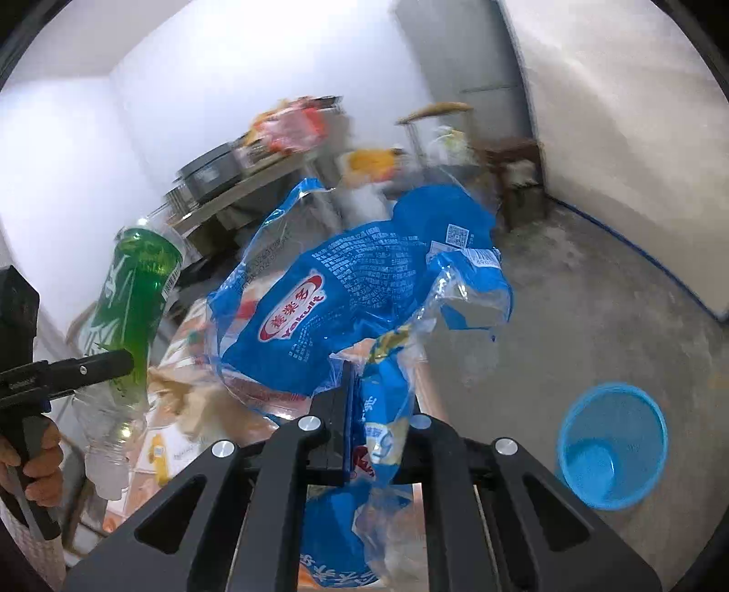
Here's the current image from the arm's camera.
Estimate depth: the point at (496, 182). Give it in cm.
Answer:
116.2 cm
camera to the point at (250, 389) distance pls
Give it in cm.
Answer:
11.3 cm
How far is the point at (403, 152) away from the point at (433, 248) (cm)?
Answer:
215.1 cm
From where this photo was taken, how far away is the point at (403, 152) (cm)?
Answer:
192.1 cm
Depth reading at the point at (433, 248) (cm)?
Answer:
10.5 cm
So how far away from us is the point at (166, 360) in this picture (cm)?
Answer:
57.0 cm
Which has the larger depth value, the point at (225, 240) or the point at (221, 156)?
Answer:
the point at (225, 240)
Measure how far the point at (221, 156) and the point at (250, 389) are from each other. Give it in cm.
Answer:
117.4 cm
